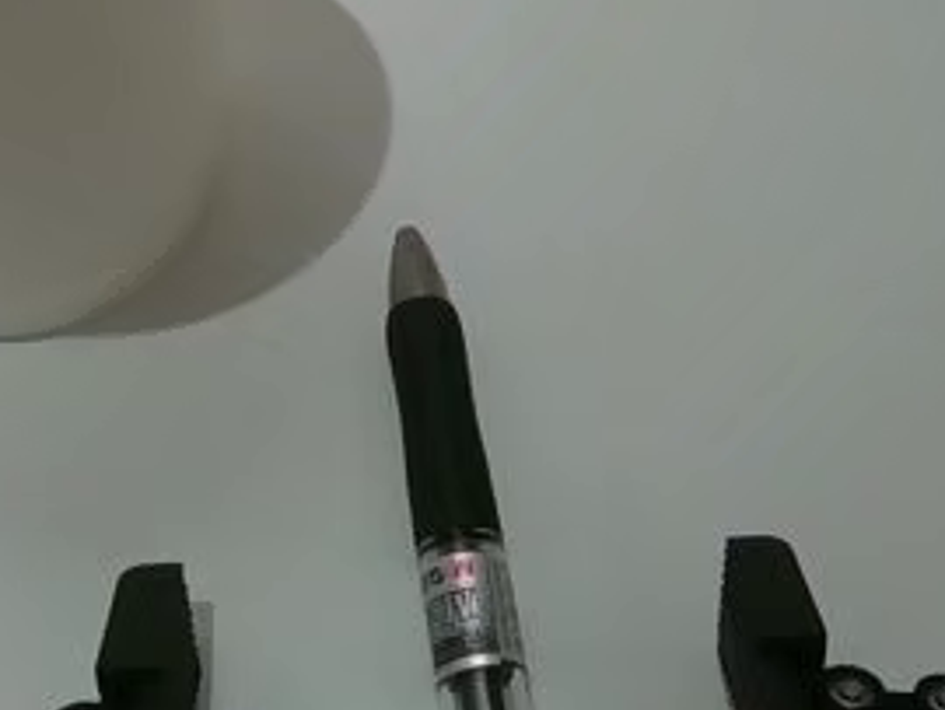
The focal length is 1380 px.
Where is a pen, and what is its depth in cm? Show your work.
Location: (446, 466)
Edge pixels: (419, 558), (502, 545)
Size in the image = √((502 - 419)² + (558 - 545)²) = 84 px
Physical size ≈ 1.1 cm
Depth = focal length × physical size / size in the image = 1380 × 1.1 / 84 = 18.1 cm
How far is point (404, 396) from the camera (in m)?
0.197
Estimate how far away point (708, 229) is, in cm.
23.1
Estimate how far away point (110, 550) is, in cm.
20.1
